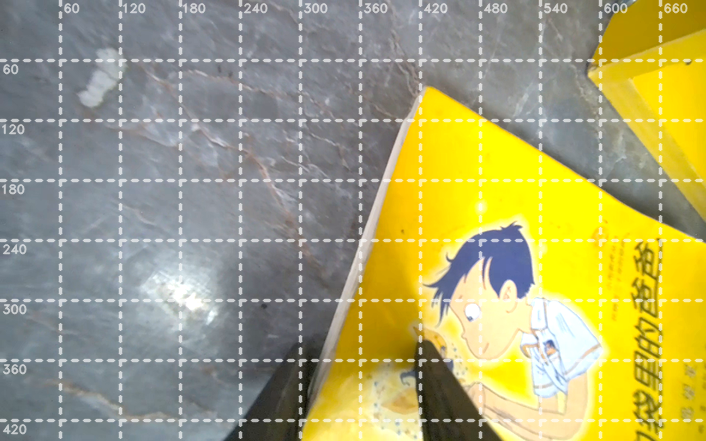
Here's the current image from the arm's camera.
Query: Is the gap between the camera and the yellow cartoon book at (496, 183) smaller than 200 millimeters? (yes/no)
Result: yes
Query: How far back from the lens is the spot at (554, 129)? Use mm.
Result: About 124 millimeters.
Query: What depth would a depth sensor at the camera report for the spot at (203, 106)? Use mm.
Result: 79 millimeters or so.
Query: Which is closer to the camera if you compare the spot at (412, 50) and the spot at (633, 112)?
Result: I'd say the spot at (412, 50).
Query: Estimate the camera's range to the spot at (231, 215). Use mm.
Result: About 85 millimeters.
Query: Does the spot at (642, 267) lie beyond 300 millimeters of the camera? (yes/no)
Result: no
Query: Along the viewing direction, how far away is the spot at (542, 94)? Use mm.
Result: Somewhere near 119 millimeters.
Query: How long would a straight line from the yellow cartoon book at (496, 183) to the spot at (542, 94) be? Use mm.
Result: Just about 58 millimeters.
